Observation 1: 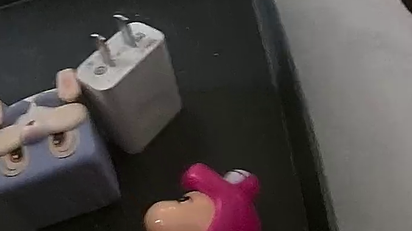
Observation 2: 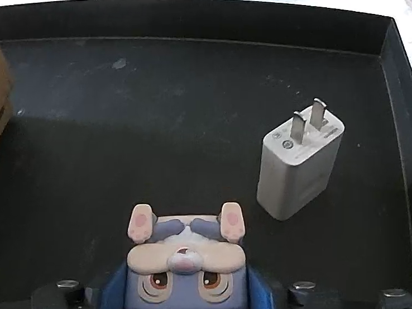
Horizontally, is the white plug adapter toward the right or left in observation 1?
left
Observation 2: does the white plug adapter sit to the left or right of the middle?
right
